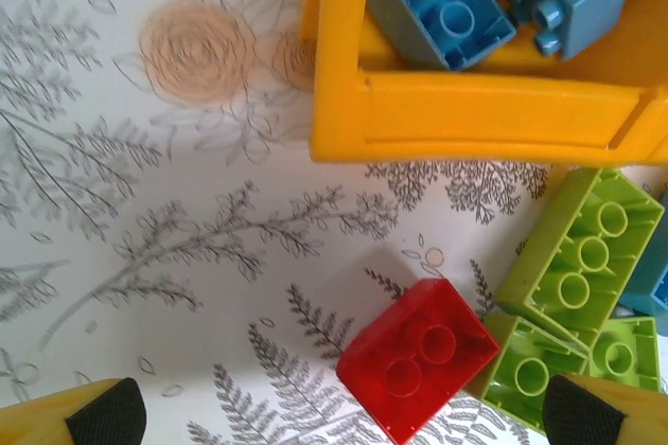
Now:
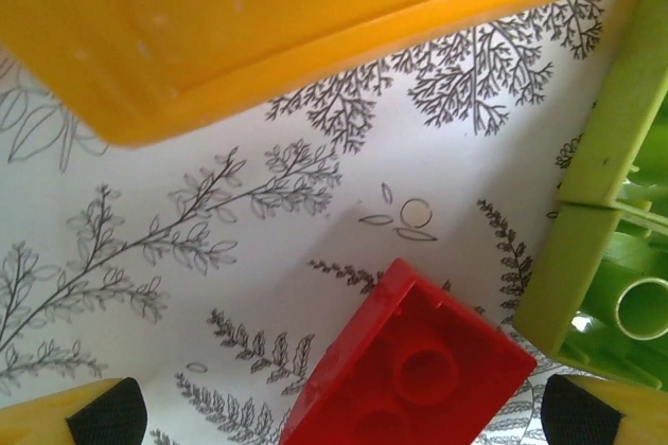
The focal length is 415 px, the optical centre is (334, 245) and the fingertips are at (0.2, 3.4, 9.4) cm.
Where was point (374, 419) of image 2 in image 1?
[401, 366]
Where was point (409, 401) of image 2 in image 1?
[424, 358]
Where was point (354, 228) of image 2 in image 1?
[397, 255]
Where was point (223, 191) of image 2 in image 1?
[325, 209]
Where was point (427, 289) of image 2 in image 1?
[451, 287]
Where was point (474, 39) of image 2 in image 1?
[484, 171]
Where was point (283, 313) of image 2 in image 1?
[337, 298]
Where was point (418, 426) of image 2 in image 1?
[425, 377]
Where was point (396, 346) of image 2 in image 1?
[423, 321]
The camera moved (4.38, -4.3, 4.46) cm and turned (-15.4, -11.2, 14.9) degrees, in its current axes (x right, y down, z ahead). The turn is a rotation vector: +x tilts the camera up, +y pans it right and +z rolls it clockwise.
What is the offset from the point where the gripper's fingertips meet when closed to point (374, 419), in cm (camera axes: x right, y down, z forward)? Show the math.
Match in image 1: (401, 366)
Lens distortion: small
With the camera's turn undone = (401, 366) rotated by (15.4, 11.2, -14.9) degrees = (499, 223)
Disparity in y = 223 - 419 = -196 px
Pixels from centre = 223 - 245 = -22 px
Depth = (focal length · move down - pixels from centre · move ahead) / disparity = (415 · (-4.3) - (-22) · 4.46) / (-196) = (-1784.5 - (-98.12)) / (-196) = -1686.38 / (-196) = 8.6 cm
Right of the camera = (x - centre x) · depth / focal length = (374 - 334) · 8.6 / 415 = 0.8 cm
Down from the camera = (y - centre y) · depth / focal length = (419 - 245) · 8.6 / 415 = 3.6 cm
From the fingertips = (right, down, depth) - fingertips = (0.8, 3.6, 8.6) - (0.2, 3.4, 9.4) = (0.6, 0.2, -0.8) cm
Between the fingers? yes
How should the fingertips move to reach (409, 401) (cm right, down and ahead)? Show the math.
Match in image 1: (424, 358)
Lens distortion: small
With the camera's turn undone = (424, 358) rotated by (15.4, 11.2, -14.9) degrees = (523, 210)
Disparity in y = 210 - 401 = -191 px
Pixels from centre = 210 - 245 = -35 px
Depth = (focal length · move down - pixels from centre · move ahead) / disparity = (415 · (-4.3) - (-35) · 4.46) / (-191) = (-1784.5 - (-156.1)) / (-191) = -1628.4 / (-191) = 8.5 cm
Right of the camera = (x - centre x) · depth / focal length = (409 - 334) · 8.5 / 415 = 1.5 cm
Down from the camera = (y - centre y) · depth / focal length = (401 - 245) · 8.5 / 415 = 3.2 cm
From the fingertips = (right, down, depth) - fingertips = (1.5, 3.2, 8.5) - (0.2, 3.4, 9.4) = (1.3, -0.2, -0.9) cm
Between the fingers? yes
